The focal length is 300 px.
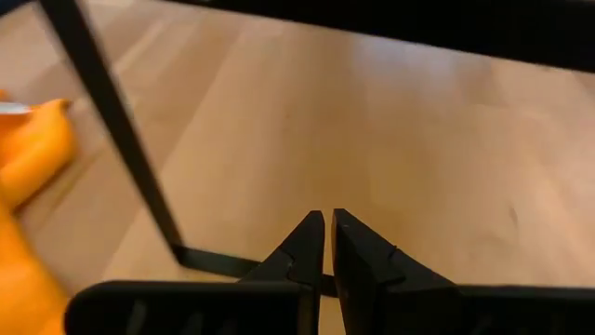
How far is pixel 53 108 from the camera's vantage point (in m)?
0.22

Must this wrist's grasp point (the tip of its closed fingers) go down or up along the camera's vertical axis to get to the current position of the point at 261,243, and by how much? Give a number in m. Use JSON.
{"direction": "down", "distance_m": 0.023}

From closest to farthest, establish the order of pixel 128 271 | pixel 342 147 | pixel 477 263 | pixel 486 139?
pixel 128 271 < pixel 477 263 < pixel 342 147 < pixel 486 139

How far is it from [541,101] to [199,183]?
33.4cm

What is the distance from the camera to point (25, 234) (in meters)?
0.16

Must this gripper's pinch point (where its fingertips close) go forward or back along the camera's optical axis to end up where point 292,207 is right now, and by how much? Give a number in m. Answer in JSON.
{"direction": "forward", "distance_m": 0.083}

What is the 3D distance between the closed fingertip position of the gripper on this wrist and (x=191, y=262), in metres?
0.09

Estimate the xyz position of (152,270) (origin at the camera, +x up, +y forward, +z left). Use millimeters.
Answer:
(-53, 159, 79)

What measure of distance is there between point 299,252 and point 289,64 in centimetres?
26.6

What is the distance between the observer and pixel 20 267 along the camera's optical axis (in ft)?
0.47

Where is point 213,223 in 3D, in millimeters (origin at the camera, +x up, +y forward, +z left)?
(-32, 180, 52)

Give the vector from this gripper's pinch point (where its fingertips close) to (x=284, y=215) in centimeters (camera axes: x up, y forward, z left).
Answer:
(-0.9, 7.9, 2.0)

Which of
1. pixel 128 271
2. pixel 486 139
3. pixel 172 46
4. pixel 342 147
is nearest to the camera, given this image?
pixel 128 271

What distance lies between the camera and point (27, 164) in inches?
6.86

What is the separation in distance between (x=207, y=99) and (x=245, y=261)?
152 mm

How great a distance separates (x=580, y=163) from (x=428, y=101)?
13.0cm

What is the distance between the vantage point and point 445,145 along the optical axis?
9.63 inches

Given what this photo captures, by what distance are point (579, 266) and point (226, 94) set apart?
0.28 m

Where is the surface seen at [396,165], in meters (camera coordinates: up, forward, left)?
(0.004, 0.225, -0.072)

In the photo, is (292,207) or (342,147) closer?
(292,207)

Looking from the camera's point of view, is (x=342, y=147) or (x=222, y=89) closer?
(x=342, y=147)

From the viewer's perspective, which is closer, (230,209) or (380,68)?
(230,209)

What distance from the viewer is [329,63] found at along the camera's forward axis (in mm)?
311

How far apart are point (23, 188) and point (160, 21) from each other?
0.25m

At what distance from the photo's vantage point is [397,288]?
55 millimetres

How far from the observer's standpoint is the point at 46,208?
6.95 inches

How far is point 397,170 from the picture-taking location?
22.1cm
